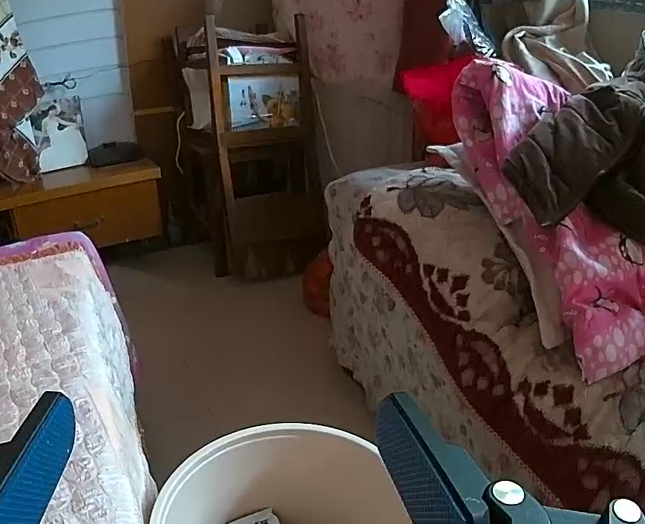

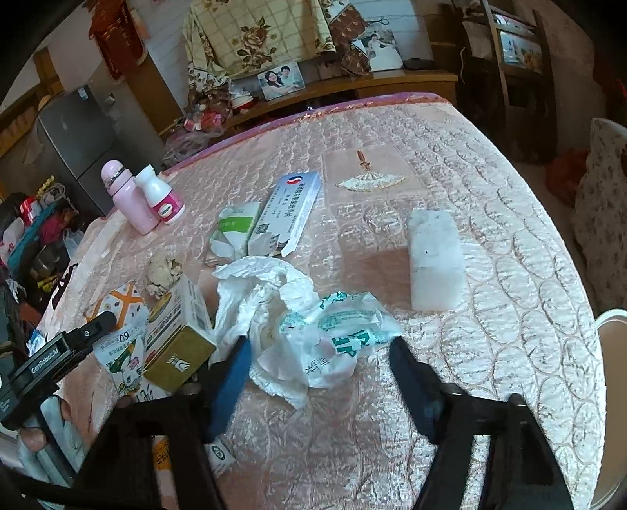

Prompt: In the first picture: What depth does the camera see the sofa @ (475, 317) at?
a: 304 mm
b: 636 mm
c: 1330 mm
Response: b

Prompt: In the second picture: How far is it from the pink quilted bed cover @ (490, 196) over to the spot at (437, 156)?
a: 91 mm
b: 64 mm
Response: a

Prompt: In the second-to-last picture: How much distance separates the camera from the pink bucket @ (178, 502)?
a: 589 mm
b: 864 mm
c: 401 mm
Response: c

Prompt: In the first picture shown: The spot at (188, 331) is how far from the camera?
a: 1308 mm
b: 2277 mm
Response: a

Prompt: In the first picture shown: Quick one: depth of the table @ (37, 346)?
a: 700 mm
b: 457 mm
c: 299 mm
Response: b

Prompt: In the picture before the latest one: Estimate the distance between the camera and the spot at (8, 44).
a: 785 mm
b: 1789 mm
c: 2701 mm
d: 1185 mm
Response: d

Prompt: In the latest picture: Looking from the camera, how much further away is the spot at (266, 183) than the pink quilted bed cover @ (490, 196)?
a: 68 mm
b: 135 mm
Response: b

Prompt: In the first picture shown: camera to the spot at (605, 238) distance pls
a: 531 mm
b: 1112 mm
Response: a

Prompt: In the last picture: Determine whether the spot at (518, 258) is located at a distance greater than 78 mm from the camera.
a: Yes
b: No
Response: a

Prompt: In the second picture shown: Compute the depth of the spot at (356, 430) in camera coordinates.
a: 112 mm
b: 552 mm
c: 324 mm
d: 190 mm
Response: a

